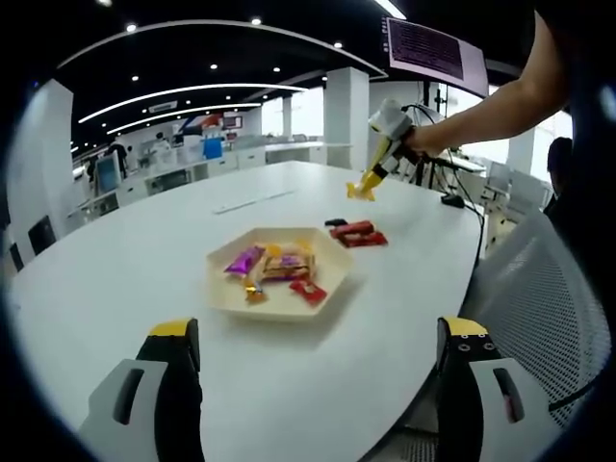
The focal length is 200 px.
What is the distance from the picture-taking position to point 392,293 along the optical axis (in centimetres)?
26.1

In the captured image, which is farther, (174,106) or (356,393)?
(174,106)

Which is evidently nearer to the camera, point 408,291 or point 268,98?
point 408,291

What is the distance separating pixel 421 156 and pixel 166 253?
0.57 meters

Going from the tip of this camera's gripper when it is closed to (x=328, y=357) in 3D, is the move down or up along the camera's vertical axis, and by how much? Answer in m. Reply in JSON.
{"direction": "down", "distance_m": 0.075}

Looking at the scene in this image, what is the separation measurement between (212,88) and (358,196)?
628.7cm

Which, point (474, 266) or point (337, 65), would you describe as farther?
point (337, 65)

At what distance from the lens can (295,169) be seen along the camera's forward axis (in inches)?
41.67

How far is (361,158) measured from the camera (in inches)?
170.79

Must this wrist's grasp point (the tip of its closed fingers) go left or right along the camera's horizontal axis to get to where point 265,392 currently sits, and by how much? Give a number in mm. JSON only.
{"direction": "left", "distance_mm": 45}

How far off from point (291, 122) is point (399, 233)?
240.59 inches

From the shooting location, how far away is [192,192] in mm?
770

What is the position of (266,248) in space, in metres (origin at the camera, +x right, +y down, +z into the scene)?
(-0.082, 0.024, 0.327)

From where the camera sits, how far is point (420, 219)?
481mm

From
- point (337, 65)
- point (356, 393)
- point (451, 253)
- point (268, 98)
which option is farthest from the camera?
point (268, 98)

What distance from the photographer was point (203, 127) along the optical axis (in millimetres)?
5071

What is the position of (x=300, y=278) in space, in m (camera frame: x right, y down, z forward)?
(-0.021, 0.061, 0.274)

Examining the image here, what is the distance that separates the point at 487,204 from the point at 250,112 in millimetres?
6601

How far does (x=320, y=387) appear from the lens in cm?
14.9

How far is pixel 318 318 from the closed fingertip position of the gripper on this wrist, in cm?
11.5

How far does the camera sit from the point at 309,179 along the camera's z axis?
855 millimetres

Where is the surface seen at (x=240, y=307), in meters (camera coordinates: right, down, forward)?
(-0.096, 0.092, 0.231)

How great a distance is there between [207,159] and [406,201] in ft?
7.84

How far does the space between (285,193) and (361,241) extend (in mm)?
377

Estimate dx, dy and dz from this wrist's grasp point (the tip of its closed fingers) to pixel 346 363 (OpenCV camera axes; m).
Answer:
(0.032, 0.079, 0.048)

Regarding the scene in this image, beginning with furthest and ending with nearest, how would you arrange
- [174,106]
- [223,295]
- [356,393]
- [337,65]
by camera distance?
[174,106] > [337,65] > [223,295] > [356,393]

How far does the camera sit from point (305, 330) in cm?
21.1
